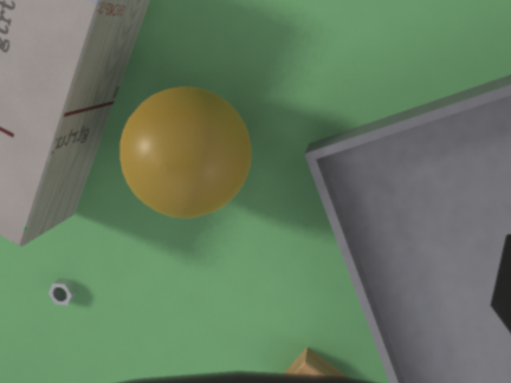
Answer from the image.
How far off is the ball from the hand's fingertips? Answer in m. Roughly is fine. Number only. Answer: 0.09
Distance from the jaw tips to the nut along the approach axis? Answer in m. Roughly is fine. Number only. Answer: 0.15
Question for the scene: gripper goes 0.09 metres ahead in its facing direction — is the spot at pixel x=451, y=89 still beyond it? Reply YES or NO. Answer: YES.
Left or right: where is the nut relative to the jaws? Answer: left
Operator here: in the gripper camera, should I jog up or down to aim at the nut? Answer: down
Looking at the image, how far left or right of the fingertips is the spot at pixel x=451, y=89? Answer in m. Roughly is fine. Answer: 0.09 right
